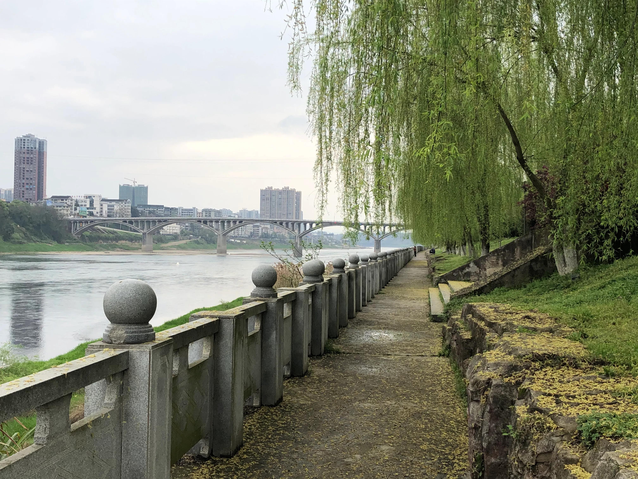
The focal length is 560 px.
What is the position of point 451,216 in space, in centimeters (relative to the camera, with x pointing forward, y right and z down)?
(1387, 327, -55)

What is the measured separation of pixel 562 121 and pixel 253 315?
475cm

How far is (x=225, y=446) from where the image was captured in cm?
451

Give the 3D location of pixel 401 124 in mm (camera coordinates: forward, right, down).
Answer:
(7258, 1057, -1479)

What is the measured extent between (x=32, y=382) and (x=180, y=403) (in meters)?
1.67

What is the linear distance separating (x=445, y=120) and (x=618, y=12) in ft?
5.97

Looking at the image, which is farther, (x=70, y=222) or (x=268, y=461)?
(x=70, y=222)

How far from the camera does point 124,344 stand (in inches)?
121

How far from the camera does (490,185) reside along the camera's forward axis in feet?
36.6

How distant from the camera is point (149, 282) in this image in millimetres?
31641

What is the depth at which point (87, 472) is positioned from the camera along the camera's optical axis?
2654 mm

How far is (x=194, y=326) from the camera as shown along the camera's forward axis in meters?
4.07

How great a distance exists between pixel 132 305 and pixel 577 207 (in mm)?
7532

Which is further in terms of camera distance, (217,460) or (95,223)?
(95,223)

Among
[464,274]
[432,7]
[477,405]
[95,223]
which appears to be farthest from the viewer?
[95,223]

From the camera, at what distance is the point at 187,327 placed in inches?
155

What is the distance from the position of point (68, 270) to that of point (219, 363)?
138 feet

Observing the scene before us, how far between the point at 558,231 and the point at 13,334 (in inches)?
572

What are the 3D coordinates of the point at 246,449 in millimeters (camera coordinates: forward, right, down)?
(4719, -608, 1754)

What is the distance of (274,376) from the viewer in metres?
5.83

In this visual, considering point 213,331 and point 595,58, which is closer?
point 213,331

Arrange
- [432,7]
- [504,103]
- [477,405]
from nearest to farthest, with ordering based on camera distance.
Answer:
[477,405]
[432,7]
[504,103]

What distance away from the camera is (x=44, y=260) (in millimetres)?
57125
